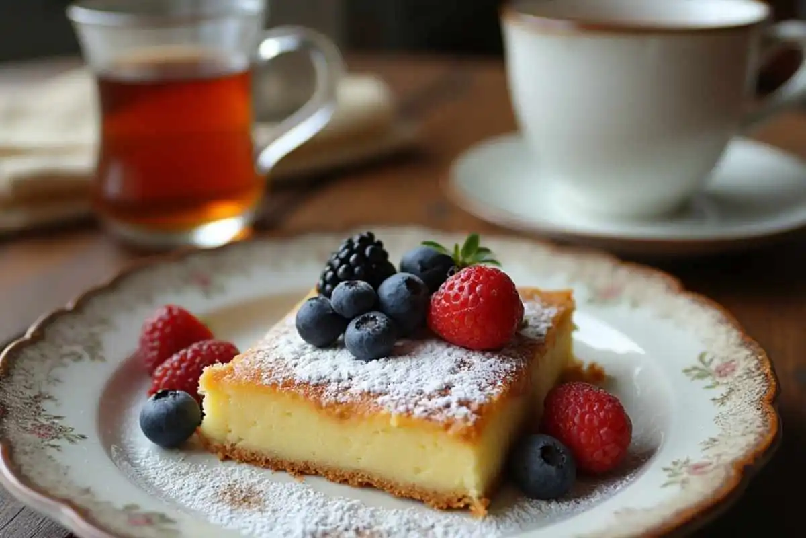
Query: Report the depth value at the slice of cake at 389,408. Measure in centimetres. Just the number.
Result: 33.8
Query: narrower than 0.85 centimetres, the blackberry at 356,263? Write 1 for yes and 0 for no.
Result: 0
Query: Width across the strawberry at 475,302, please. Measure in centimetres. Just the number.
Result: 2.3
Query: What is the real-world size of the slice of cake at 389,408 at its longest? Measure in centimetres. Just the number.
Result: 8.8
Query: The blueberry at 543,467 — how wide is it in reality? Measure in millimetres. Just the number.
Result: 16
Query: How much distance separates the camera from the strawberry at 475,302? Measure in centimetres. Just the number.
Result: 35.0
